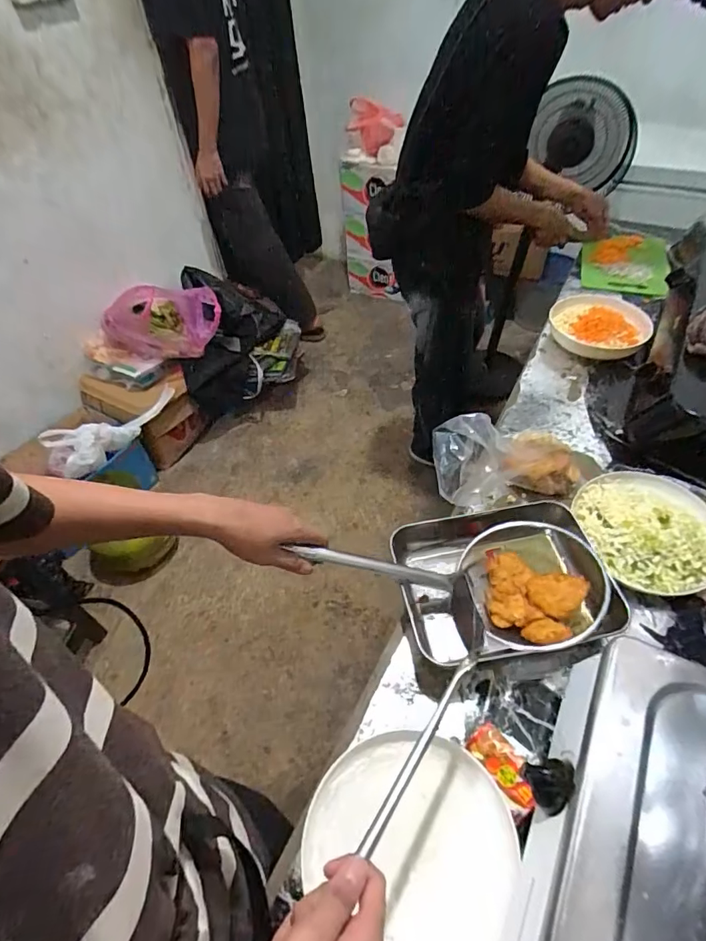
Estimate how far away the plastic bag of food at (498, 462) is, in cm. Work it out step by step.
Endpoints: (435, 471), (579, 471)
Actual span ≈ 20.6 cm
Apparent span = 579 - 435 = 144 px
Focal length ≈ 480 px
Depth = focal length * actual span / apparent span = 480 * 20.6 / 144 = 68.7 cm
